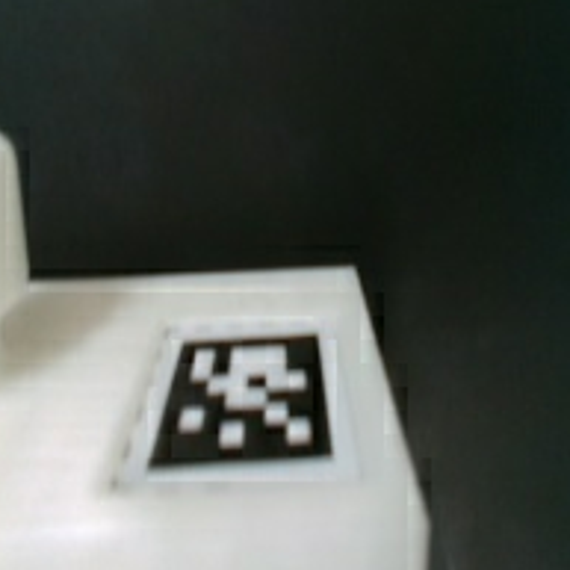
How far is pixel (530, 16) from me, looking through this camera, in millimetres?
94 millimetres
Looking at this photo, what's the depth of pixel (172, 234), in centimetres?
9.6 centimetres
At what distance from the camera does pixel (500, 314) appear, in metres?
0.104 metres
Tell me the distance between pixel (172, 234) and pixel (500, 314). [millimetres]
72 millimetres
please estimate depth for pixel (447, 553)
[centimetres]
11.3 centimetres
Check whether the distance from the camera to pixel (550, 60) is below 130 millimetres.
yes
